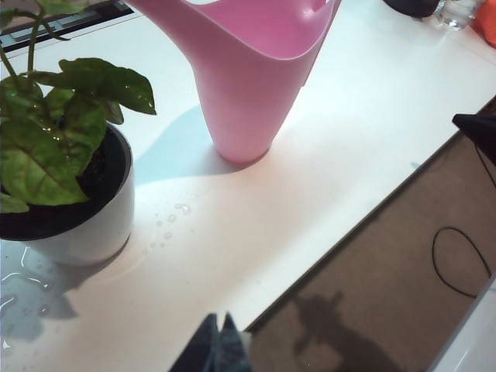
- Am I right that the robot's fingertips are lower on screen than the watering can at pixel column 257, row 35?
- Yes.
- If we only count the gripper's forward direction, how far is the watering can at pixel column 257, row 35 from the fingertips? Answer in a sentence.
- In the pointing direction, the distance still to close between the jaws and the watering can at pixel column 257, row 35 is 387 millimetres.
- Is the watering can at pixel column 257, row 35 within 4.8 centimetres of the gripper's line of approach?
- yes
